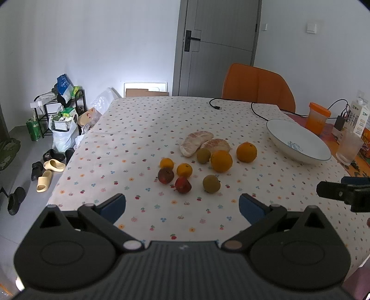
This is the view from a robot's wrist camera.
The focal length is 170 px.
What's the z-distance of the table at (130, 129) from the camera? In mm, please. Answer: 401
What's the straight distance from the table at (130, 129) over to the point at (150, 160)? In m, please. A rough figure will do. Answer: 0.13
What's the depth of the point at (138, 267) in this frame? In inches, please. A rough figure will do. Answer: 2
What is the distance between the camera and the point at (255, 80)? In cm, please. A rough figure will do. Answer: 85
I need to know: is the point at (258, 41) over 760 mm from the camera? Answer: Yes
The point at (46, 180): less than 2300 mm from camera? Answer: Yes
